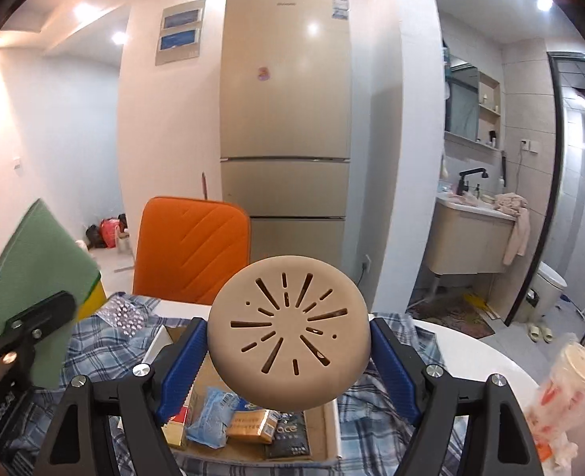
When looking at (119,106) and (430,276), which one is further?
(430,276)

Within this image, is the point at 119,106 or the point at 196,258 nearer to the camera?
the point at 196,258

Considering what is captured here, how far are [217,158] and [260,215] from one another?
0.623m

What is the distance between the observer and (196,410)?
8.97 inches

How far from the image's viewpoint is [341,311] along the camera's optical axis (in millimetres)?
110

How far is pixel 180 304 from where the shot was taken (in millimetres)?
435

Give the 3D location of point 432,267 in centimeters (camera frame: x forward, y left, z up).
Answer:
(123.7, -81.3, -15.6)

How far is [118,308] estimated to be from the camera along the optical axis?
35.1cm

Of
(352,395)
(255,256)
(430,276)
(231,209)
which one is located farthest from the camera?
(430,276)

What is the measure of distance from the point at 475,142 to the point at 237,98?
159.4cm

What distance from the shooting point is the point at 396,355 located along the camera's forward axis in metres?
0.080

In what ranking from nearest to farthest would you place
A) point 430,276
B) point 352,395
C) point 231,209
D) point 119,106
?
point 352,395
point 231,209
point 119,106
point 430,276

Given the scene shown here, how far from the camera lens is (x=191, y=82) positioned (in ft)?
3.904

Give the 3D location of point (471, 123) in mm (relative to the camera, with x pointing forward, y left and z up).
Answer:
(1294, -1313, 870)

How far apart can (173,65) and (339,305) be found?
5.631ft

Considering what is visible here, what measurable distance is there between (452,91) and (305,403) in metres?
1.951

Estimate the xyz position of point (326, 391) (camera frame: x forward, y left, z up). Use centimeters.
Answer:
(8.5, -1.5, -6.3)

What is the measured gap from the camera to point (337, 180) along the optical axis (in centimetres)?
96.0

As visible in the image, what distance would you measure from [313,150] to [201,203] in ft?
1.881

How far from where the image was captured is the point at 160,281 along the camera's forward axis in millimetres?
540

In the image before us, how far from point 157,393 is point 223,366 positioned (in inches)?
1.49

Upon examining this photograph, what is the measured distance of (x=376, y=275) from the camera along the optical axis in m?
1.259

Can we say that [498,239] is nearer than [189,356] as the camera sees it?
No
